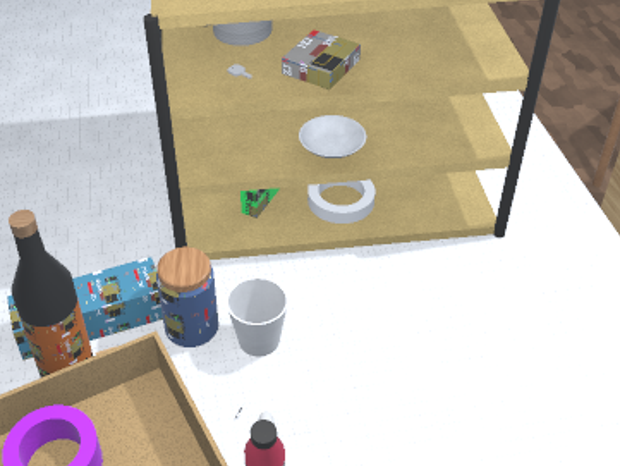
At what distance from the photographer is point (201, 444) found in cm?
104.6

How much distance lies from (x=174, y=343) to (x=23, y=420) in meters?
0.236

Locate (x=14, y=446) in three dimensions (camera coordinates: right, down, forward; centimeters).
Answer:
(-36.4, 26.2, 100.5)

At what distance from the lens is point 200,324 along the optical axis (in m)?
1.142

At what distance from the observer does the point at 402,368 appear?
1.161 metres

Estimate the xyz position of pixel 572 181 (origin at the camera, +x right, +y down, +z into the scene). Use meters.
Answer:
(0.448, -0.090, 1.442)

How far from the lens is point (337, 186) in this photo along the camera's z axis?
1.400m

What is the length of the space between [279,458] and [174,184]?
0.421 meters

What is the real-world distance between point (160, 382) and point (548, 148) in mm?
816

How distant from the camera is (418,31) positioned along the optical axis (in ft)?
4.014

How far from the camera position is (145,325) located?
1.204 meters

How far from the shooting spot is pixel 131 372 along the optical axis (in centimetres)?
112.3

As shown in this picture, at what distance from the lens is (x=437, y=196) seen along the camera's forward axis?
4.542ft

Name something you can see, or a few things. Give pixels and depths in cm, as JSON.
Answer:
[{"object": "cup", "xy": [258, 308], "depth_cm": 119.0}, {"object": "bowl", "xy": [332, 136], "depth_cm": 126.4}]
